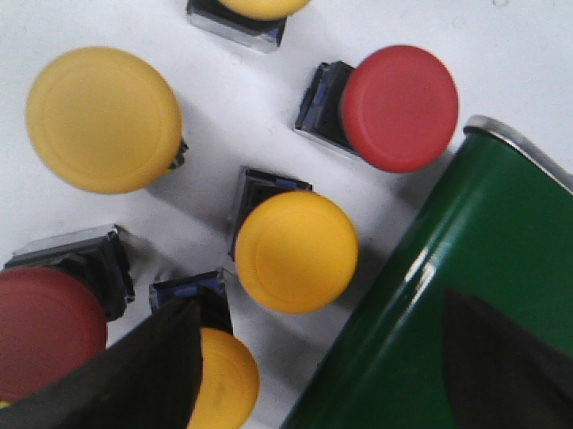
1. Always grabbing the rightmost remaining item in view, which of the glossy red button at column 401, row 95 or the yellow button at column 105, row 119 gets picked second?
the yellow button
2. Nudging the glossy red button at column 401, row 95 so it sits further from the image's vertical centre line means moving it which way, right or left?
right
3. Suppose you stand behind the camera facing the same way. Which shoulder, left or right, is the yellow button at column 105, row 119 farther from?
right
